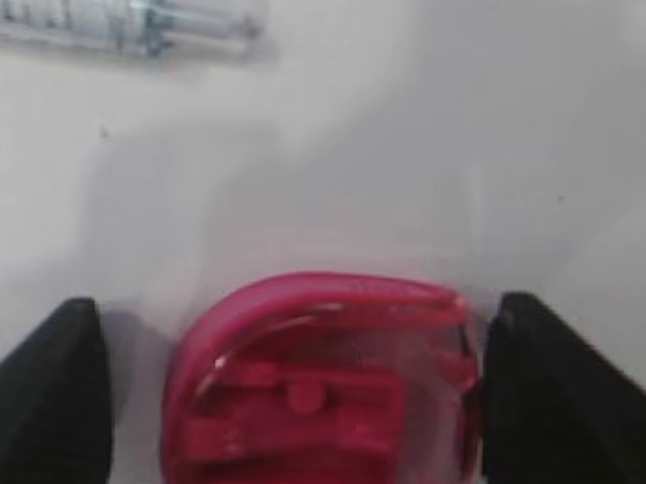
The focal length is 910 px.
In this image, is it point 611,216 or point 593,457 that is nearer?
point 593,457

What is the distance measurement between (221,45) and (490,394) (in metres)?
0.057

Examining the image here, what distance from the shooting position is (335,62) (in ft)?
0.410

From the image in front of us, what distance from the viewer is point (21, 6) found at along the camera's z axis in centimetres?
10.9

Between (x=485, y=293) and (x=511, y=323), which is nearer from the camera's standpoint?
(x=511, y=323)

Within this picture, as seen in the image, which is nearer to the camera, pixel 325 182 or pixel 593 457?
pixel 593 457

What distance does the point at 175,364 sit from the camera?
12.4 cm

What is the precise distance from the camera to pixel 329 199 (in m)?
0.128

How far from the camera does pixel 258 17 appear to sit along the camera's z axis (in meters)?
0.123

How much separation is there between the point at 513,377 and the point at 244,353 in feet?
0.108

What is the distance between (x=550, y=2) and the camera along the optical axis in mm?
128

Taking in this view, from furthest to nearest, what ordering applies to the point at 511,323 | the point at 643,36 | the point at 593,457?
the point at 643,36, the point at 511,323, the point at 593,457

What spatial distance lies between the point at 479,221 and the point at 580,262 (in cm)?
1.6

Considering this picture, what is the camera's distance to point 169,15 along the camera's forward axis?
0.115 metres

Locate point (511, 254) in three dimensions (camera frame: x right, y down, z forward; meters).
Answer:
(0.027, 0.002, 0.132)

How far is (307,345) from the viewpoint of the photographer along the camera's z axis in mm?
121

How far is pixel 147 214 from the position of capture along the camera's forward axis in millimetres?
124

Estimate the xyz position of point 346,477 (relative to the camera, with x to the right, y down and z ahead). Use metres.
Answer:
(0.003, 0.030, 0.121)

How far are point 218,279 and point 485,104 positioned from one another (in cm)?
4.5

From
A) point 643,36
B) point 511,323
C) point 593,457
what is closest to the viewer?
point 593,457

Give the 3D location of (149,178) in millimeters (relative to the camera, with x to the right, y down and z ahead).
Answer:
(-24, -9, 124)

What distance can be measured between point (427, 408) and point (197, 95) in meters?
0.052
